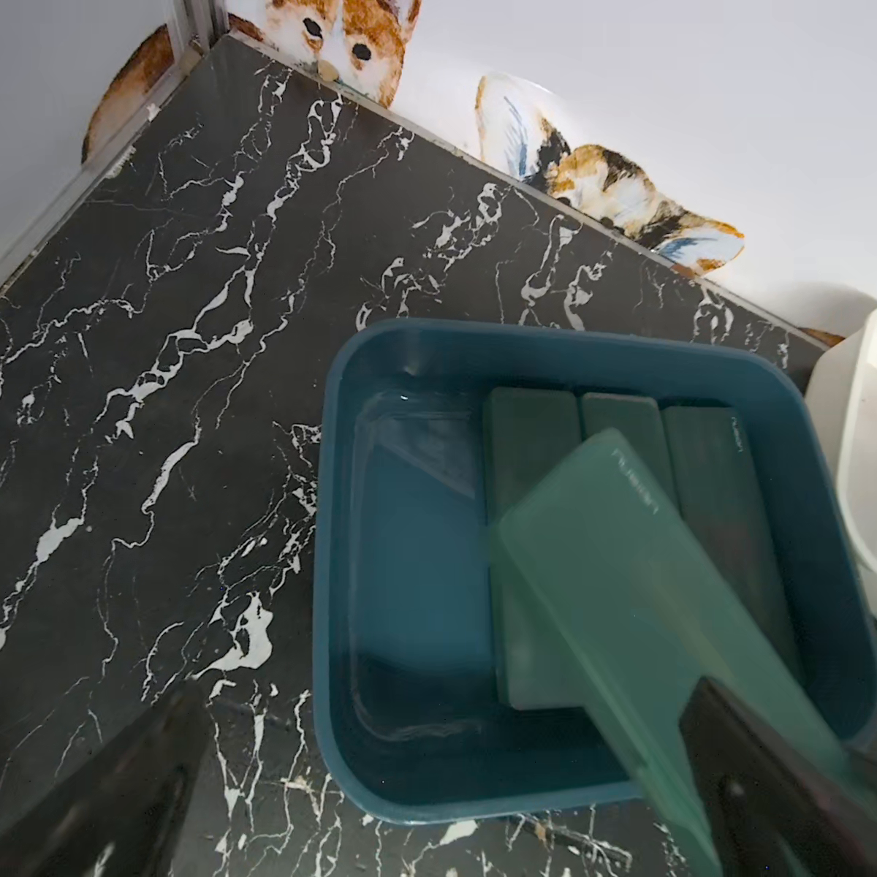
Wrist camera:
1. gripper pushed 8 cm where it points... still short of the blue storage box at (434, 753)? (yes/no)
yes
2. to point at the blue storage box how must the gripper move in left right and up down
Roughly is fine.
1 cm left, then 20 cm down
